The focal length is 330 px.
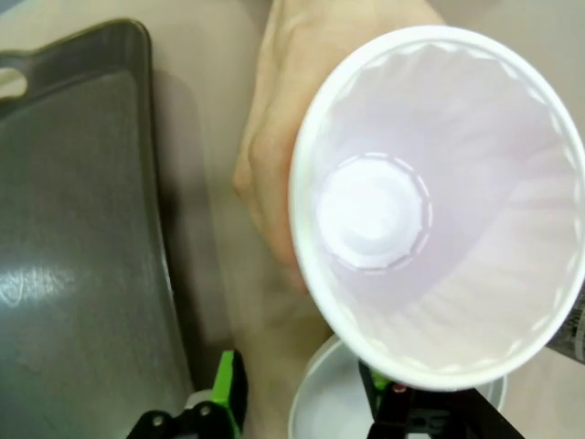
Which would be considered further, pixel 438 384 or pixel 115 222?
pixel 115 222

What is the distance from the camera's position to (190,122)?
0.16 m

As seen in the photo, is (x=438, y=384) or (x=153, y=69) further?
(x=153, y=69)

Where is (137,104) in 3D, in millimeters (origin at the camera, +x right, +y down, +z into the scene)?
(-78, -64, 154)

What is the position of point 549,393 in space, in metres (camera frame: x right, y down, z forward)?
(0.201, 0.127, 0.170)

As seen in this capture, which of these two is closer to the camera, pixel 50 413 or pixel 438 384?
pixel 438 384

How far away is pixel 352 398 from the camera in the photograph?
169 mm

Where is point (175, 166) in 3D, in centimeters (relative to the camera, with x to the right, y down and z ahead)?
(-5.6, -3.0, 16.0)

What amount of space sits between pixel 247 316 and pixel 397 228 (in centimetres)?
8.9

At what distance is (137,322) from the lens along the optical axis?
0.524 ft

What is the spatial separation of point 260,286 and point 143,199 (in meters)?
0.07

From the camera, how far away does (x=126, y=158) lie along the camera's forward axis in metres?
0.15

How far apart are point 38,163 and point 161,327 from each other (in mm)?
115

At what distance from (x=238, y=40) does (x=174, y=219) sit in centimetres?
10.1

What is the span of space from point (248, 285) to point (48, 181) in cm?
12.4

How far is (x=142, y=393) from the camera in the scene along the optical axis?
0.533 feet

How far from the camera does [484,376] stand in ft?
0.23

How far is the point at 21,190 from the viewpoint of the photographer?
14.6 centimetres

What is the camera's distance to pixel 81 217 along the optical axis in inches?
5.98

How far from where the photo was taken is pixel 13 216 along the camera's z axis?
0.15m

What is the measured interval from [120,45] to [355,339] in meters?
0.18
